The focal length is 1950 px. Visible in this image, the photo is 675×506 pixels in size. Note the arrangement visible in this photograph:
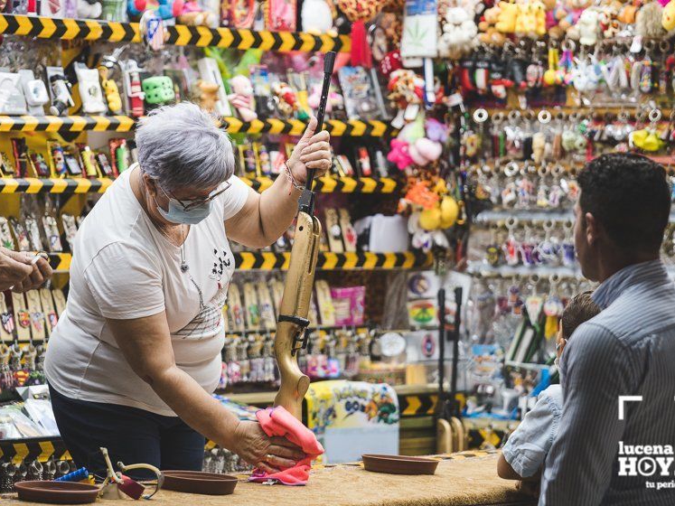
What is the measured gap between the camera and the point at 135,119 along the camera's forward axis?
914cm

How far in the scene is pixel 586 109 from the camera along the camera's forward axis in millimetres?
9704

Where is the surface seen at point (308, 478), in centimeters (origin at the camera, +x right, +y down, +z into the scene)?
(-7, 56, 481)

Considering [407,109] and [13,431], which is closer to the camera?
[13,431]

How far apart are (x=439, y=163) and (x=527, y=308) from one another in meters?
0.97

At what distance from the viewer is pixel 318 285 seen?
409 inches

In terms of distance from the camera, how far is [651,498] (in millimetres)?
3625

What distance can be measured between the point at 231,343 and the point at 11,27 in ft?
6.75

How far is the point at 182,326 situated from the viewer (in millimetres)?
4964

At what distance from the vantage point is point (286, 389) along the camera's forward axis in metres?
4.92

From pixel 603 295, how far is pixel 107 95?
18.5ft

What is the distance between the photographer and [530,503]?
15.8 ft

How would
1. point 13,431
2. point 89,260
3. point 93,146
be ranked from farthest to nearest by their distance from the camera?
point 93,146
point 13,431
point 89,260

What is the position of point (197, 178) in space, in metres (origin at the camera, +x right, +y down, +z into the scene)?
(-0.33, -0.18, 4.63)

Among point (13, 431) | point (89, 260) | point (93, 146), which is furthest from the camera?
point (93, 146)

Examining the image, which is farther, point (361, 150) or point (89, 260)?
point (361, 150)

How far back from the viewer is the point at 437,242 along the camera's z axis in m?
10.4

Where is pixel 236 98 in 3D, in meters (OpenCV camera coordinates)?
(-0.50, -0.76, 9.57)

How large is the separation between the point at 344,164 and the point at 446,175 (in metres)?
0.56

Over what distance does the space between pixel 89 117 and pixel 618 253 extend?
5516 millimetres

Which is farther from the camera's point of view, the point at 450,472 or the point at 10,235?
the point at 10,235

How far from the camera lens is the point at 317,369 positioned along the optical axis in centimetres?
1004

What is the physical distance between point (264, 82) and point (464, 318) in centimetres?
170
